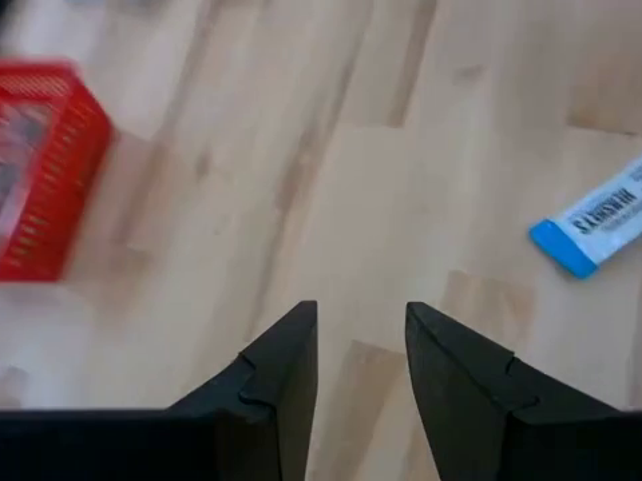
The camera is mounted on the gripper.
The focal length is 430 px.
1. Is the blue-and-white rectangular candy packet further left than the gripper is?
no
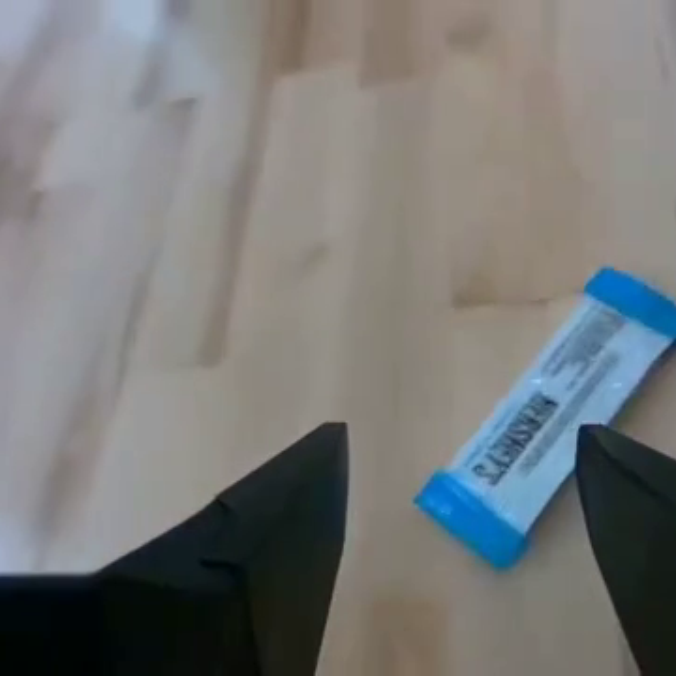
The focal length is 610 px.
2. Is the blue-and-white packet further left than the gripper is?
no
